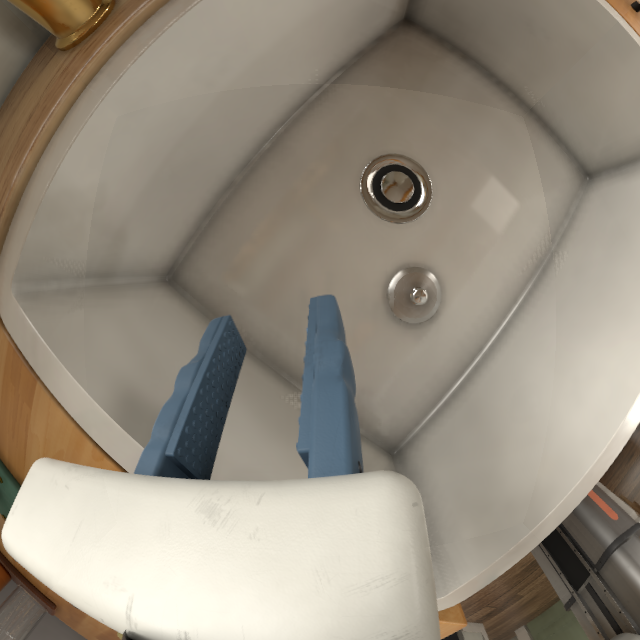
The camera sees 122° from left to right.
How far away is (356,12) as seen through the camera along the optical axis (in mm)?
211

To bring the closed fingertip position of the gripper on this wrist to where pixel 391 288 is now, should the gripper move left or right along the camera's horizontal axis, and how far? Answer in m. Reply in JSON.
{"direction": "right", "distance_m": 0.086}

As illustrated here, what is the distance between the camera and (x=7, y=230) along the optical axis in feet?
0.40

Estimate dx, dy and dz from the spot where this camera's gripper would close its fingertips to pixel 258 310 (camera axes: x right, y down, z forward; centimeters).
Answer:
(-7.1, -1.0, 21.9)

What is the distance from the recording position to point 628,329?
0.16 m

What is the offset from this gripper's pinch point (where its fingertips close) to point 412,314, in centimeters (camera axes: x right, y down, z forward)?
(11.2, -0.5, 20.7)

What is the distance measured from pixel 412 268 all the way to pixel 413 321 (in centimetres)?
6.3

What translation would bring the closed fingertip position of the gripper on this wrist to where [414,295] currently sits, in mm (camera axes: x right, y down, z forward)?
(107, -26, 185)

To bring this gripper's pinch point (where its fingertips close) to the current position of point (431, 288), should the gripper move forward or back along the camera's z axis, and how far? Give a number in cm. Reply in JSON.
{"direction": "forward", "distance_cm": 20.2}

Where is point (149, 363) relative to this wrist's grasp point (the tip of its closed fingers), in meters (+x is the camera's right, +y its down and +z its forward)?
(-0.127, 0.034, 0.065)

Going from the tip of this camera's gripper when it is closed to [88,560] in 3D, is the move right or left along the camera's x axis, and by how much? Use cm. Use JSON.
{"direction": "left", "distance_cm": 4.9}

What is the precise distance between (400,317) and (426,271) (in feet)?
0.21

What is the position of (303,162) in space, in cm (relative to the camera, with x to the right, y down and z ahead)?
(-2.0, -19.0, 32.9)

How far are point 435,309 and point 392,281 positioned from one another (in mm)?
63

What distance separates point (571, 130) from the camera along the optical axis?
0.27 m

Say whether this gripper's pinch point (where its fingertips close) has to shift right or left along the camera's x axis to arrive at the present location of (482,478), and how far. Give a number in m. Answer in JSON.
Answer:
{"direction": "right", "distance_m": 0.151}

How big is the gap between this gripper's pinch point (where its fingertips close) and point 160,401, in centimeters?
12.7

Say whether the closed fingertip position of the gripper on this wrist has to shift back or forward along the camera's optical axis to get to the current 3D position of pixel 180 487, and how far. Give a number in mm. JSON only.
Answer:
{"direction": "back", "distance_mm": 83}

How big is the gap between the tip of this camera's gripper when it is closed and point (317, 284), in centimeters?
21.6

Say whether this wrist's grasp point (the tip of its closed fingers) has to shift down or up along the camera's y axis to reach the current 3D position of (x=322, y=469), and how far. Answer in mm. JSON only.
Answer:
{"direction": "down", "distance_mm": 35}
